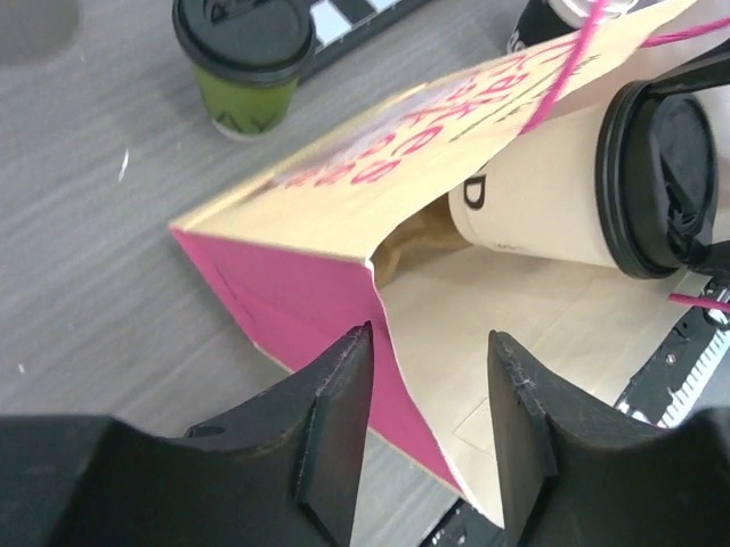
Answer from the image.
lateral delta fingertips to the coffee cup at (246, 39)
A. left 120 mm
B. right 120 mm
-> A
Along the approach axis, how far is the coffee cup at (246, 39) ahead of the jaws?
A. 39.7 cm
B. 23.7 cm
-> B
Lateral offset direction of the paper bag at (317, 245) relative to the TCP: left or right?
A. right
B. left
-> B
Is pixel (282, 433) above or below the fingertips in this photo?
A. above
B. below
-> B
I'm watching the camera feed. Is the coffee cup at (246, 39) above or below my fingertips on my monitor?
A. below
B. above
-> B
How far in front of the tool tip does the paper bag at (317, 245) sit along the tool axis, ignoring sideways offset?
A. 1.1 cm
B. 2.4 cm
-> B
